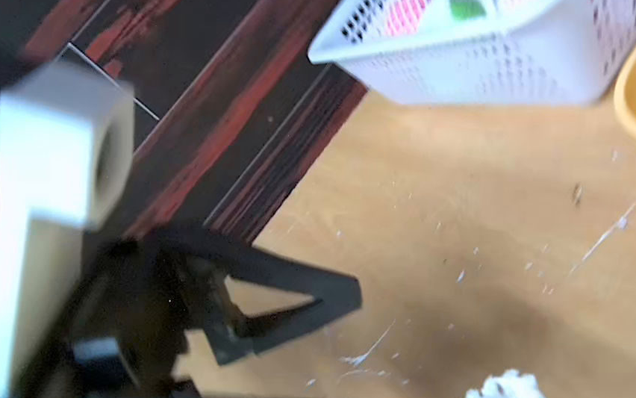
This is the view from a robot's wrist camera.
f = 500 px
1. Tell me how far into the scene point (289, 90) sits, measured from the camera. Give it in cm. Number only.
74.5
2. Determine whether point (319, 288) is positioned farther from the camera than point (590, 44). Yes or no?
no
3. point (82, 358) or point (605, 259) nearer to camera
point (82, 358)
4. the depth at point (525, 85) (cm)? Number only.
35.1
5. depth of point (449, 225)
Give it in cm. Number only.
39.9
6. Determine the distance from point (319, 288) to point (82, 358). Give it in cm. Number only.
8.8
